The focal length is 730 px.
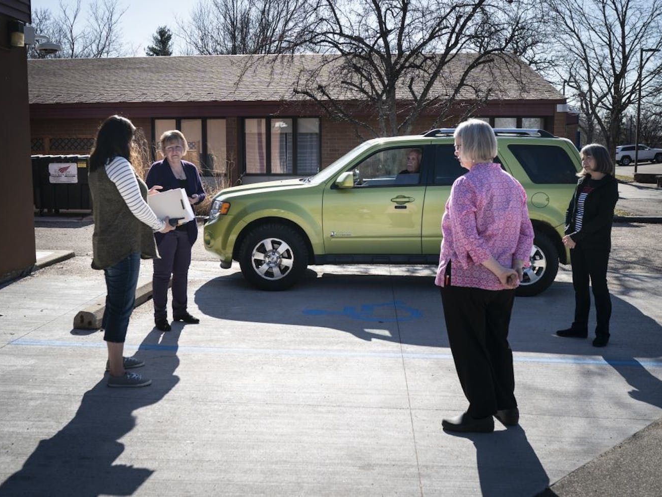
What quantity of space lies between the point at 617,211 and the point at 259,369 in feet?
50.9

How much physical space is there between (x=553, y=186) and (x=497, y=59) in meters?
14.7

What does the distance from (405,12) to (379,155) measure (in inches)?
315

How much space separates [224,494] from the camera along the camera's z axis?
142 inches

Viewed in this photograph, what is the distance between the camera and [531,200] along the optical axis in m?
8.65

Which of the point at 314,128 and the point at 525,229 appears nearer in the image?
the point at 525,229

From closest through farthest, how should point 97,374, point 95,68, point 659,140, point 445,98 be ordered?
1. point 97,374
2. point 445,98
3. point 95,68
4. point 659,140

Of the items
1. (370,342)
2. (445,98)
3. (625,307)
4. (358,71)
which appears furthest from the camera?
(445,98)

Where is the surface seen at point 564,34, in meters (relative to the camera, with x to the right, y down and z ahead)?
(9.05, -8.31, 28.05)

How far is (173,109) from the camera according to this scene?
2288 centimetres

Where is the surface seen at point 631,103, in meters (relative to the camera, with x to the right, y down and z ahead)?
(12.11, -5.85, 29.14)

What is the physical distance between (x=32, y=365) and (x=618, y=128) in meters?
27.2

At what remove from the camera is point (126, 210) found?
5047 millimetres

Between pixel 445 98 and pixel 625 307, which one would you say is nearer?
pixel 625 307

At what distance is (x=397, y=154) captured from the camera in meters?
8.95

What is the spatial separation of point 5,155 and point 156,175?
2.97m

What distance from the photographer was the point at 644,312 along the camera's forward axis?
25.6 feet

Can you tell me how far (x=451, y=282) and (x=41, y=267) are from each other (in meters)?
7.34

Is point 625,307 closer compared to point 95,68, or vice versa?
point 625,307

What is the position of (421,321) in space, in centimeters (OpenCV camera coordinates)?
(91, 73, 732)

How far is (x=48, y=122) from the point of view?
2426 cm

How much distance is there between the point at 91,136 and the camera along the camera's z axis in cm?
2391

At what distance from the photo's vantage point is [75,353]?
604 centimetres
